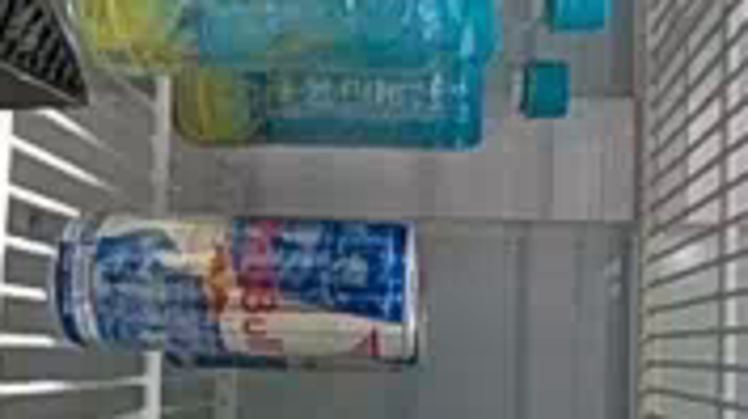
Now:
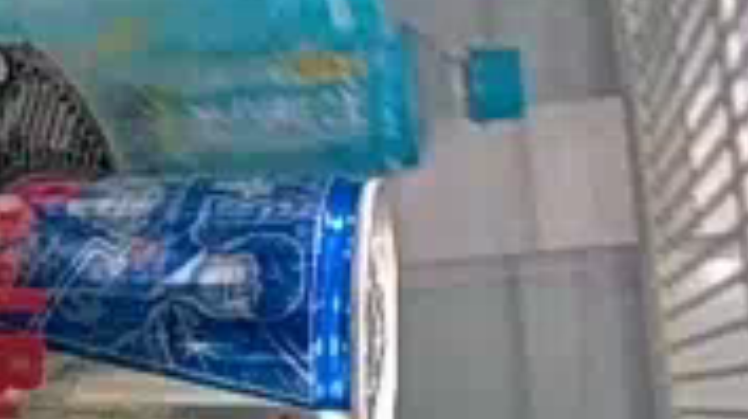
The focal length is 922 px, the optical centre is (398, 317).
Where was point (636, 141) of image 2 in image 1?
[641, 139]
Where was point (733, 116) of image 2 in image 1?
[726, 136]
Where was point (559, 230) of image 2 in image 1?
[569, 205]
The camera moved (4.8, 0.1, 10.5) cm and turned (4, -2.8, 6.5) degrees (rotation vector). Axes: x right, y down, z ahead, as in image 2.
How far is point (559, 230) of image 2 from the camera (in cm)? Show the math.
Same point in image 1: (569, 205)
Lens distortion: small
Without the rotation = (569, 205) rotated by (-4, 2.8, -6.5) degrees = (604, 248)
Parallax in x = 604 − 559 = 45 px
Pixels from centre = 604 − 398 = 206 px
Depth = (focal length × move right − pixels from centre × move ahead) / parallax = (922 × 4.8 − 206 × 10.5) / 45 = (4425.6 − 2163) / 45 = 2262.6 / 45 = 50.3 cm
